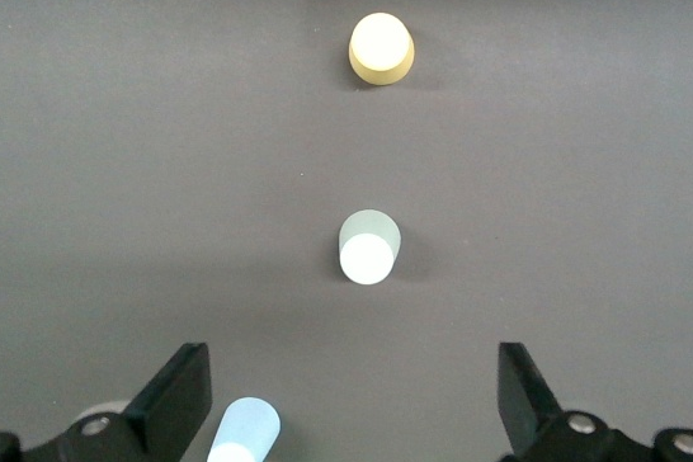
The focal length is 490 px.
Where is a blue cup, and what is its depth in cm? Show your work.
Position in the image: (243, 444)
Edge pixels: (217, 430), (267, 455)
Span in the image = √((267 - 217)² + (455 - 430)²) = 56 px
Real span ≈ 6.7 cm
Distance from the camera = focal length × real span / span in the image = 490 × 6.7 / 56 = 58.6 cm
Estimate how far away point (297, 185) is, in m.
0.594
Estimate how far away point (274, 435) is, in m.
0.621
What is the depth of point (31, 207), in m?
0.604
